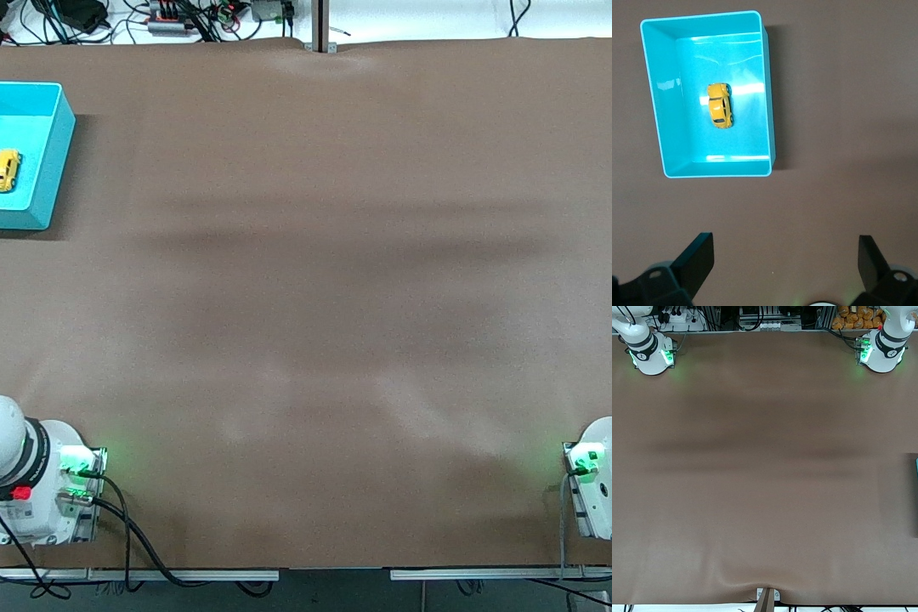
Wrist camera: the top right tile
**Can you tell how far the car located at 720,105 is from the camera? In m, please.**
0.559

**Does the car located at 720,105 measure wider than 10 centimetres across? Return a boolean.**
False

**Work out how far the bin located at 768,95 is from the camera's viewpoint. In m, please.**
0.526

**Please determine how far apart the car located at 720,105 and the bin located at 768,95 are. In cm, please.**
12.0

